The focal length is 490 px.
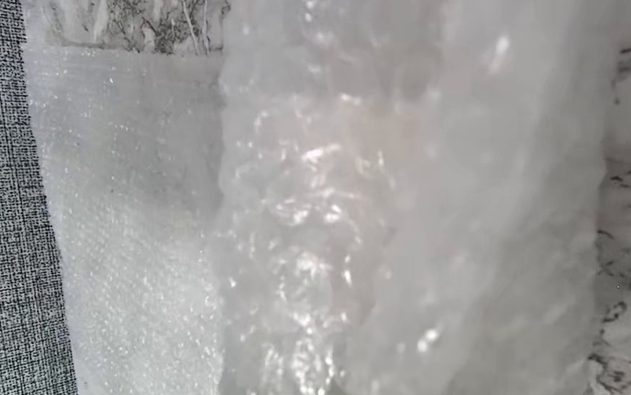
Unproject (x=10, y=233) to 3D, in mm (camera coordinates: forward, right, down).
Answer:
(621, -362, 45)

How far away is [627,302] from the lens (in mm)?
119

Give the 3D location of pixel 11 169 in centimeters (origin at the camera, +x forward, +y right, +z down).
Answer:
(62.2, -35.6, -2.6)

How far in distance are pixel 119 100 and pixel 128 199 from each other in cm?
7.0

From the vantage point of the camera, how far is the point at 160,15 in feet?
1.07

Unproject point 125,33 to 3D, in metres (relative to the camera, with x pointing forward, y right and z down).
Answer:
(0.375, -0.132, -0.105)

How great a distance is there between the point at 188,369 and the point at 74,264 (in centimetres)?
25.2

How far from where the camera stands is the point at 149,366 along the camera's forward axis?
1.336 ft

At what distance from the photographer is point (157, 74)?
0.34 m

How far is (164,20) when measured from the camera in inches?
12.76

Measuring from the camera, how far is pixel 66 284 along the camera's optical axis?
1.873ft

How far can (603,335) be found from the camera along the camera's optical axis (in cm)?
12.4

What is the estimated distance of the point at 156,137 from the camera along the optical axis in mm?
350

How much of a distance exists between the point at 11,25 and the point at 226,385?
635mm

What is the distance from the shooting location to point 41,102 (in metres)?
0.56
